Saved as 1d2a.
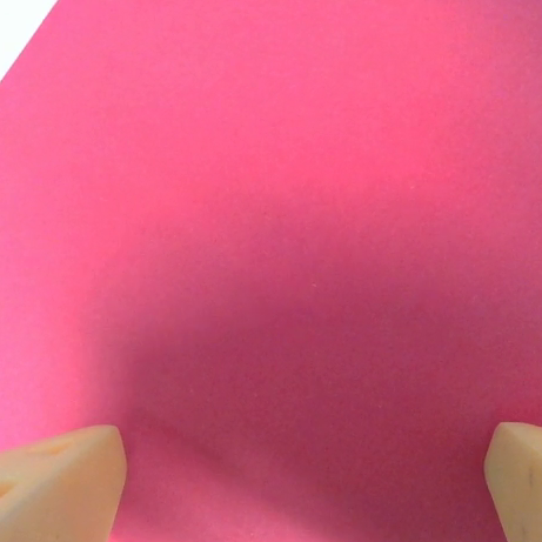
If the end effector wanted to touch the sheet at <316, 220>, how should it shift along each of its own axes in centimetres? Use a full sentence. I can touch the sheet at <316, 220> with my fingertips by moving 0.2 centimetres right, 4.3 centimetres up and 1.6 centimetres forward.
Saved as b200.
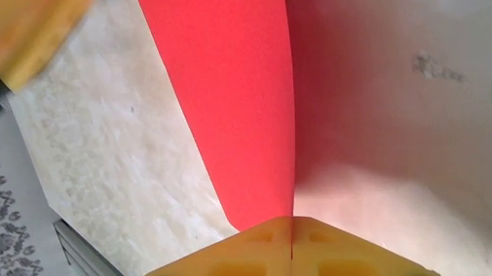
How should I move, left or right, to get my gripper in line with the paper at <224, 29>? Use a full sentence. For alignment with the paper at <224, 29>, the direction of travel is left.
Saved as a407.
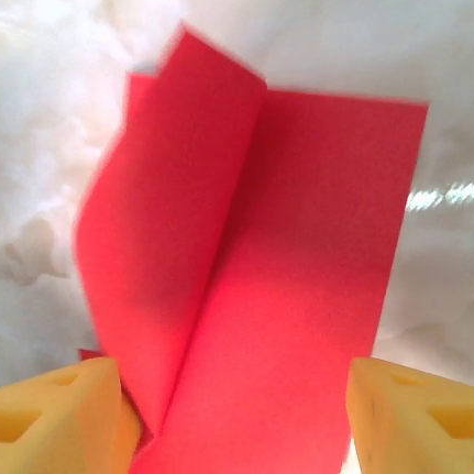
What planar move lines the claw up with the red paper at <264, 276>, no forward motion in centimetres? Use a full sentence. Pointing the fingers straight at the red paper at <264, 276> calls for a shift of 0.8 centimetres right and 0.5 centimetres up.
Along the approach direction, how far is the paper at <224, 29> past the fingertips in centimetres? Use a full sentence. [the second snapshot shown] Looking down the gripper's axis, the fingertips are behind the paper at <224, 29> by 5.1 centimetres.
